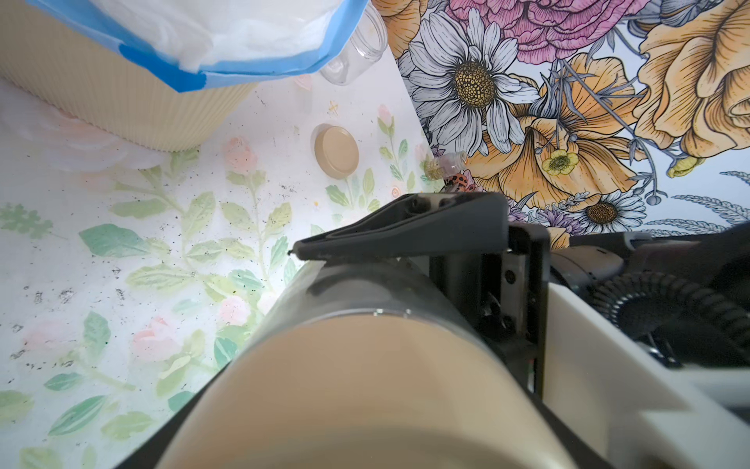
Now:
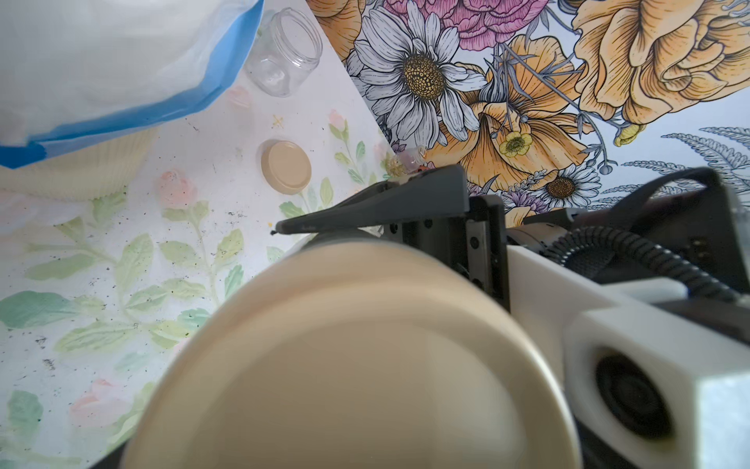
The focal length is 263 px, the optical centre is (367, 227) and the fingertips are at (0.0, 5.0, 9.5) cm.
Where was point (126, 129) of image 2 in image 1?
[260, 77]
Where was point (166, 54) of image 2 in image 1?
[318, 10]
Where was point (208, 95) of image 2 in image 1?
[319, 60]
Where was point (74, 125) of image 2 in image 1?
[229, 63]
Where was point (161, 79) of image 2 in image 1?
[300, 34]
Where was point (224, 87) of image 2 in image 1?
[331, 56]
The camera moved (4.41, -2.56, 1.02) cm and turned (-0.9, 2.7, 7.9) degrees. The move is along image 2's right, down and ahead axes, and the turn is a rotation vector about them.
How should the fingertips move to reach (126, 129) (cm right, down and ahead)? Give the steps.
Match in image 1: (260, 77)
Lens distortion: small
With the camera's turn undone = (260, 77) rotated by (0.9, -2.7, -7.9) degrees = (224, 86)
Shift in x = 224 - 126 = 98 px
Pixels from centre = 224 - 367 = -143 px
Depth = (focal length · move right - pixels from centre · move ahead) / shift = (263 · 4.41 - (-143) · 1.02) / 98 = (1159.83 - (-145.86)) / 98 = 1305.69 / 98 = 13.3 cm
Right of the camera ≈ -12.2 cm
Down from the camera ≈ -4.6 cm
Offset = (right, down, depth) - fingertips = (-12.2, -4.6, 13.3) - (0.0, 5.0, 9.5) = (-12.2, -9.6, 3.8) cm
Between the fingers? no
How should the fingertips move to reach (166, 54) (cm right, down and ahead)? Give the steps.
Match in image 1: (318, 10)
Lens distortion: small
With the camera's turn undone = (318, 10) rotated by (0.9, -2.7, -7.9) degrees = (274, 10)
Shift in x = 274 - 166 = 108 px
Pixels from centre = 274 - 367 = -93 px
Depth = (focal length · move right - pixels from centre · move ahead) / shift = (263 · 4.41 - (-93) · 1.02) / 108 = (1159.83 - (-94.86)) / 108 = 1254.69 / 108 = 11.6 cm
Right of the camera ≈ -8.9 cm
Down from the camera ≈ -7.1 cm
Offset = (right, down, depth) - fingertips = (-8.9, -7.1, 11.6) - (0.0, 5.0, 9.5) = (-8.9, -12.1, 2.1) cm
Between the fingers? no
